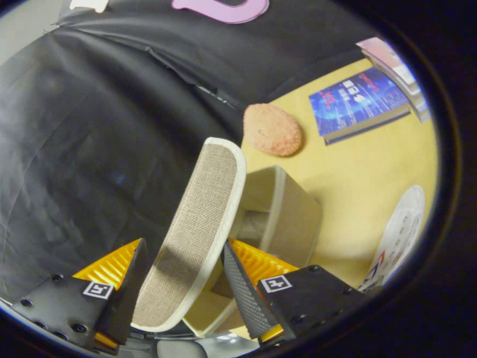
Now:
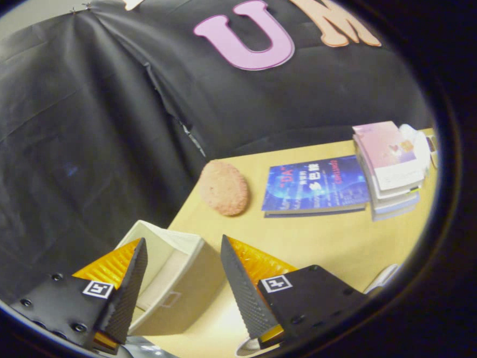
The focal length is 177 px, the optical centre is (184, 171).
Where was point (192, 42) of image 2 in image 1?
[179, 16]
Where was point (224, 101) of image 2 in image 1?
[236, 56]
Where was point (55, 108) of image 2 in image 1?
[77, 110]
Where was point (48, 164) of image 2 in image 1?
[88, 162]
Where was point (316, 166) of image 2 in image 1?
[350, 82]
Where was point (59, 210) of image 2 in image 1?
[112, 204]
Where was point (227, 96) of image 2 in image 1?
[237, 50]
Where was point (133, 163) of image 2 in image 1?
[174, 139]
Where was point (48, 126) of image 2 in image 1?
[76, 127]
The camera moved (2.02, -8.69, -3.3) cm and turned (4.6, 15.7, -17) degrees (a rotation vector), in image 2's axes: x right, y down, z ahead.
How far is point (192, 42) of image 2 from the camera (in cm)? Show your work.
In image 1: (179, 16)
Lens distortion: too large to triangulate
Depth by eye ~ 51.7 cm
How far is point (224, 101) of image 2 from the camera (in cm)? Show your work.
In image 1: (236, 56)
Lens distortion: too large to triangulate
Depth by eye ~ 65.0 cm
